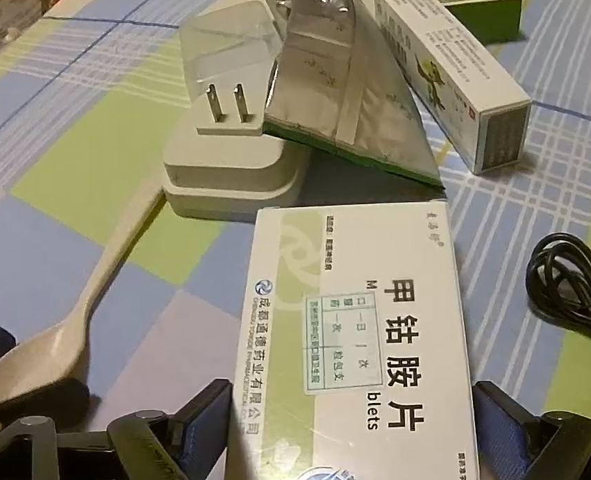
- The point at (555, 397) or the point at (195, 272): which one is farther away from the camera?
= point at (195, 272)
- What is the distance between the camera and the point at (17, 81) (cm)?
= 36.5
- How much distance separates the camera from the point at (344, 214) (cm)?
= 16.9
